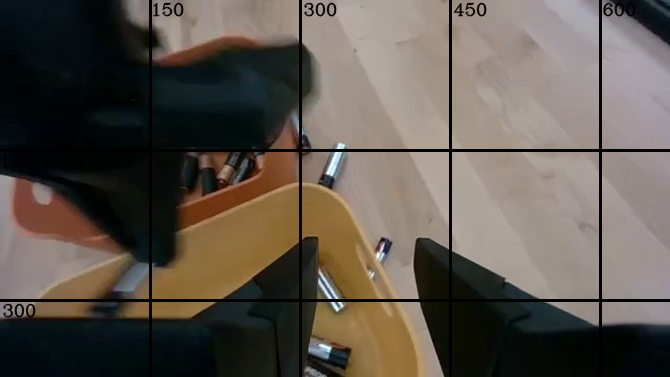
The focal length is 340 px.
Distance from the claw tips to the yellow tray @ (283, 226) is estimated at 13.7 cm.
